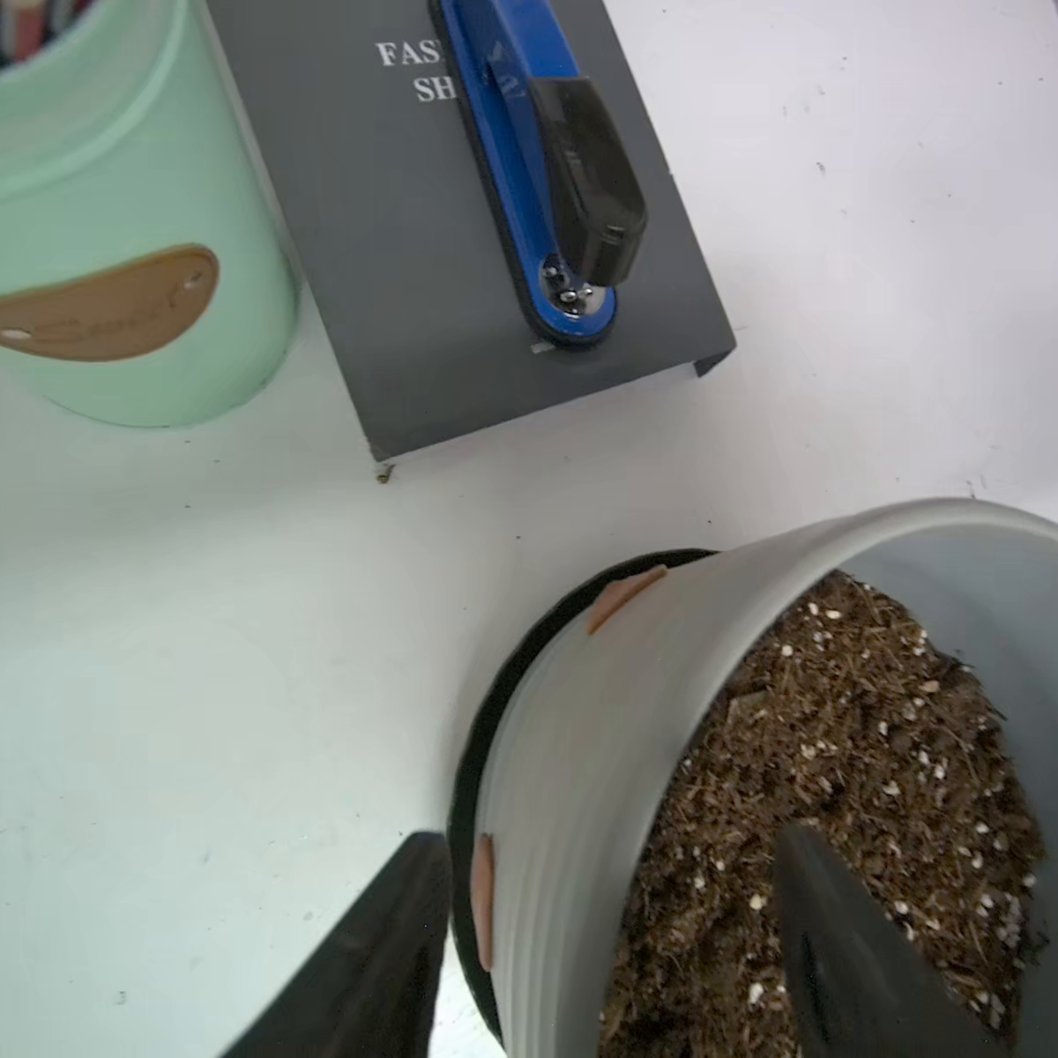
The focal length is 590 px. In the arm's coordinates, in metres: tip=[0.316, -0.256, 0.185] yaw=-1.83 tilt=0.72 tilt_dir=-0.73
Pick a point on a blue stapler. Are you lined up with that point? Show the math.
Blue stapler: pixel (560, 182)
Spot straight below the gripper: (604, 846)
Gap right in the image ≈ 0.013 m (as if seen from straight overhead; perspective puts the point's pixel left of the landing spot)
Gap up in the image ≈ 0.175 m
Image right, in the arm's axes = (cos(yaw), sin(yaw)) = (cos(-1.83), sin(-1.83)) = (-0.256, -0.967)
Image up, in the arm's axes = (-sin(yaw), cos(yaw)) = (0.967, -0.256)
Move = gap right * image right + gap up * image up = 0.013 * (-0.256, -0.967) + 0.175 * (0.967, -0.256) = (0.166, -0.057) m
Target = tip + move = (0.316, -0.256) + (0.166, -0.057) = (0.482, -0.313) m
Distance to move = sqrt(0.166^2 + (-0.057)^2) = 0.176 m
Lined up (within 0.02 m)? 0.176 >= 0.02, so no
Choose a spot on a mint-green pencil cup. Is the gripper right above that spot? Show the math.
Mint-green pencil cup: pixel (42, 200)
Spot straight below the gripper: (604, 846)
Gap right in the image ≈ -0.105 m
Gap up in the image ≈ 0.116 m
Image right, in the arm's axes = (cos(yaw), sin(yaw)) = (cos(-1.83), sin(-1.83)) = (-0.256, -0.967)
Image up, in the arm's axes = (-sin(yaw), cos(yaw)) = (0.967, -0.256)
Move = gap right * image right + gap up * image up = -0.105 * (-0.256, -0.967) + 0.116 * (0.967, -0.256) = (0.139, 0.072) m
Target = tip + move = (0.316, -0.256) + (0.139, 0.072) = (0.455, -0.184) m
Distance to move = sqrt(0.139^2 + 0.072^2) = 0.157 m
Lined up (within 0.02 m)? 0.157 >= 0.02, so no
